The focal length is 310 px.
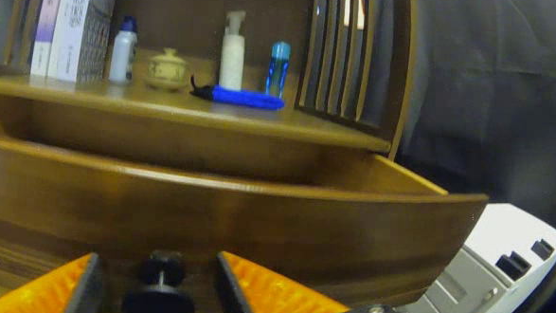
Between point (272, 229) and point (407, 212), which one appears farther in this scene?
point (407, 212)

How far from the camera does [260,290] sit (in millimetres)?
117

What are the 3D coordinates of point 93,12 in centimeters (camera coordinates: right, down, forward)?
(-25.9, -25.0, 35.5)

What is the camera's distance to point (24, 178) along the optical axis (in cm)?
12.1

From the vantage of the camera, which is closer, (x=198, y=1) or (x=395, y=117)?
(x=395, y=117)

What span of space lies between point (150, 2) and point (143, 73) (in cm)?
17.9

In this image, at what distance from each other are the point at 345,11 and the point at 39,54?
541 mm

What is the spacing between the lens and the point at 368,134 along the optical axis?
0.426 metres

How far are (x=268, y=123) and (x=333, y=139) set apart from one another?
0.082 meters

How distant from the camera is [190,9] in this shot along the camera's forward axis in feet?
1.831

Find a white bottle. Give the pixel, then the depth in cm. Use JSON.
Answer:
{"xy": [122, 50], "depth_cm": 42.3}

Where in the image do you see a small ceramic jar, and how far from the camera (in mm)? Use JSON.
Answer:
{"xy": [168, 69], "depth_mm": 473}

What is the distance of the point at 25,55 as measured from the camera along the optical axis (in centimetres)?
32.1

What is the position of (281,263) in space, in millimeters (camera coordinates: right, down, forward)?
(7, 73, 180)

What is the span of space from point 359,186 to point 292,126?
5.22 inches

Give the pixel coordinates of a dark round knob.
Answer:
(158, 297)

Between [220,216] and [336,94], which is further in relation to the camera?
[336,94]

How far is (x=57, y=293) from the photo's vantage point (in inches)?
3.43

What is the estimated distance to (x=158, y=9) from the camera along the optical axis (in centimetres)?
53.5

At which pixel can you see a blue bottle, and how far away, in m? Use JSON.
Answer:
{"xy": [278, 67], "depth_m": 0.566}

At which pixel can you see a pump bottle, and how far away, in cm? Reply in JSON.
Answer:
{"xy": [233, 50], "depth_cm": 53.6}

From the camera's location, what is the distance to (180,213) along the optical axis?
0.150 m

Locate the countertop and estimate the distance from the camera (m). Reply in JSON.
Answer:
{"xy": [72, 91], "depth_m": 0.271}
